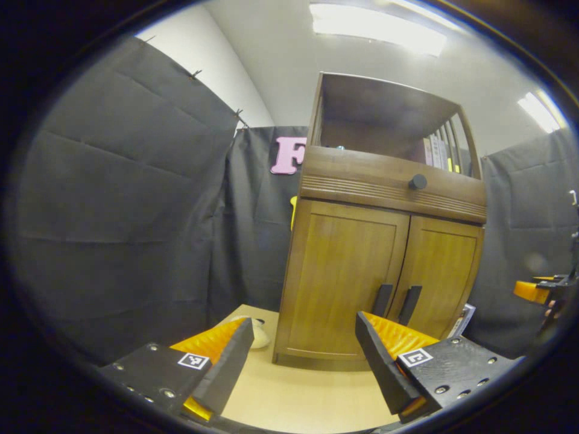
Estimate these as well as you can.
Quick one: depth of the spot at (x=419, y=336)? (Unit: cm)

It's roughly 7.8 centimetres from the lens.

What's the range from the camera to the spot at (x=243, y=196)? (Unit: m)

Roughly 1.285 metres from the viewpoint.

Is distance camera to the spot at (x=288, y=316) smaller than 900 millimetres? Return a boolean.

True

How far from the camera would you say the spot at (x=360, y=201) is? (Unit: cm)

Roughly 40.4 centimetres.

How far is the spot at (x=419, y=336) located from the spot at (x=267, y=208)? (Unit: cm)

122.0 centimetres or so.

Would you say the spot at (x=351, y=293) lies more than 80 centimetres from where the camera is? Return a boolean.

False

